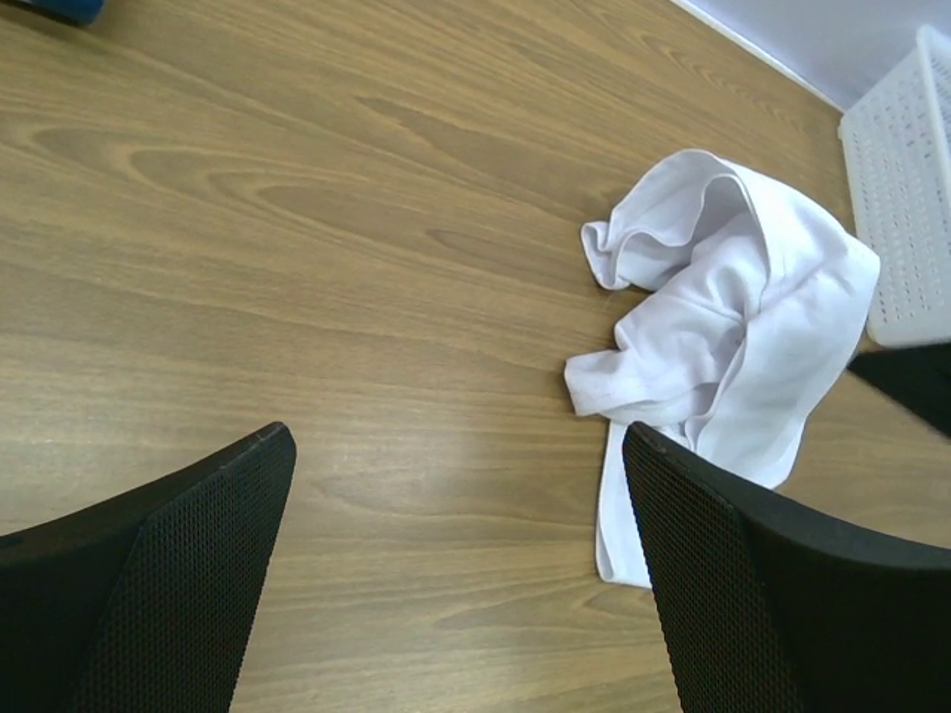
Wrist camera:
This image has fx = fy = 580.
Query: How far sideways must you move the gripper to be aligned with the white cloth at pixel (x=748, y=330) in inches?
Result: Best guess: 6.6 in to the right.
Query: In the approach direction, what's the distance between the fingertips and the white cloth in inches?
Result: Roughly 6.2 in ahead of the tips.
